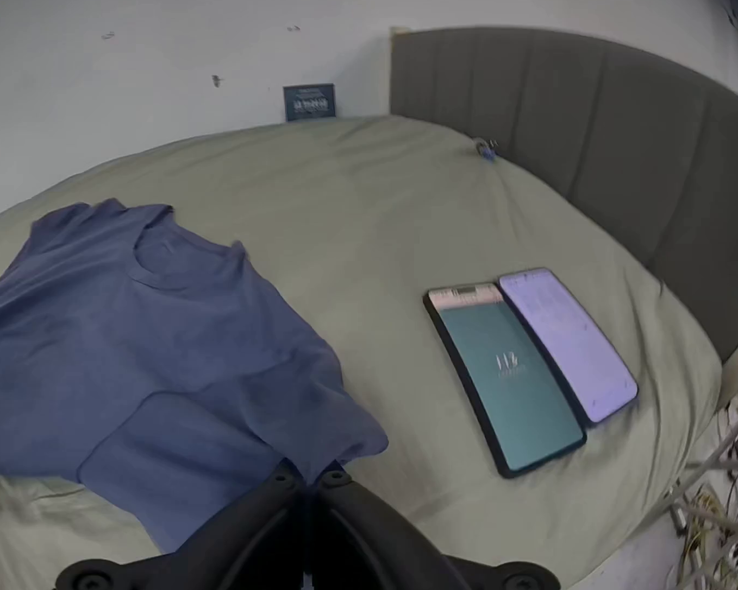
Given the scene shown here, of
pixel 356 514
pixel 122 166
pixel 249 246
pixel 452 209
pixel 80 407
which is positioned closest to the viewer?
pixel 356 514

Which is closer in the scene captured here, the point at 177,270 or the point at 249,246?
the point at 177,270

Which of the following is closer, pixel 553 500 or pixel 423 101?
pixel 553 500

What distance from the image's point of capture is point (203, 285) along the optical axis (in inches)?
9.94

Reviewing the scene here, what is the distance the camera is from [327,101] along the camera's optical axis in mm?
976

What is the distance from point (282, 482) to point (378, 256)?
9.56 inches

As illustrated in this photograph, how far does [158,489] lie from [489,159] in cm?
61.6

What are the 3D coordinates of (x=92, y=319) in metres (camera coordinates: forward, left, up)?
(0.208, 0.257, -0.016)

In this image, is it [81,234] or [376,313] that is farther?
[81,234]

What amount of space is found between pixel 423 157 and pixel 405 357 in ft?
1.308

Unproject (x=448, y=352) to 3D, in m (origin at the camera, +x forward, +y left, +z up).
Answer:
(0.228, -0.061, -0.042)

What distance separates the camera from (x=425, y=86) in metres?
0.723

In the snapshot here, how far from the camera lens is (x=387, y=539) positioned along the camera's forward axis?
5.6cm

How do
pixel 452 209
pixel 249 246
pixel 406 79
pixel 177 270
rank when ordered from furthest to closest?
pixel 406 79 → pixel 452 209 → pixel 249 246 → pixel 177 270

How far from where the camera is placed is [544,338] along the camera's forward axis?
0.770 ft

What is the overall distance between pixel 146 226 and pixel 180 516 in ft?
1.182

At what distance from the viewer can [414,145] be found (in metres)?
0.546

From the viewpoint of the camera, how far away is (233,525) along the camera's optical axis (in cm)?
5.6

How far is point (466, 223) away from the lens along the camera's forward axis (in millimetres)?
359

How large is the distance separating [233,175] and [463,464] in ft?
1.669

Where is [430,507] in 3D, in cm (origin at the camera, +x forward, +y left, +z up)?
(14.4, -3.9, -11.6)

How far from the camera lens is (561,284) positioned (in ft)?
0.944

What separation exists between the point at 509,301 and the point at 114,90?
123.5cm
